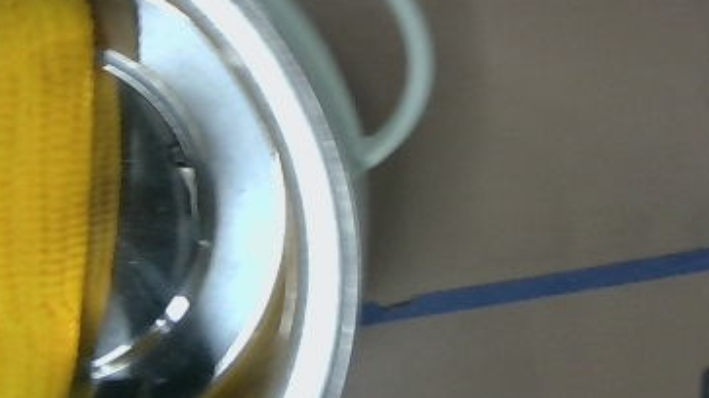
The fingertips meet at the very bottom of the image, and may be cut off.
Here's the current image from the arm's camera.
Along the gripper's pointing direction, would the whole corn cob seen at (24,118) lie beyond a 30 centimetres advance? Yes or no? no
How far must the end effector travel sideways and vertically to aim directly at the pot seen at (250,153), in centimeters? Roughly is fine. 5 centimetres to the left and 1 centimetre up
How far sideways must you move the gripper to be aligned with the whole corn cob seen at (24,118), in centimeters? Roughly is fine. 12 centimetres to the left
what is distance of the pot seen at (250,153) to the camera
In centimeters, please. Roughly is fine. 33 centimetres
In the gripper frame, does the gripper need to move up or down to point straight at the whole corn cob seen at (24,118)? up
